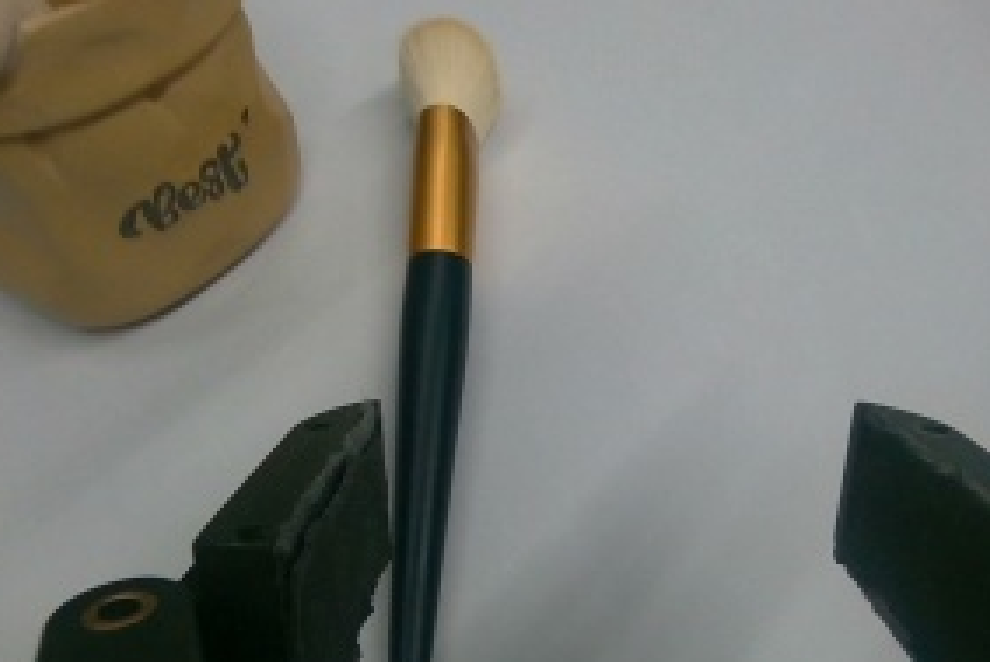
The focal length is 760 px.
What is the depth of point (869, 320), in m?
0.210
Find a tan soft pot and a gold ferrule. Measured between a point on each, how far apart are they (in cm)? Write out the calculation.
Tan soft pot: at (110, 162), depth ≈ 15.3 cm
Gold ferrule: at (442, 215), depth ≈ 19.4 cm
Gap in the image plane ≈ 6.2 cm
Depth gap = 19.4 − 15.3 = 4.1 cm
Straight-line distance = √(gap in the image plane² + depth gap²) = √(6.2² + 4.1²) = 7.4 cm
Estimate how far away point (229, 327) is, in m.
0.197
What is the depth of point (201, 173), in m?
0.170
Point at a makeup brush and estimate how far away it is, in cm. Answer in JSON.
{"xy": [449, 71], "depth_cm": 21.2}
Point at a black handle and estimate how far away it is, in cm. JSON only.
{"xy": [439, 281], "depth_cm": 18.6}
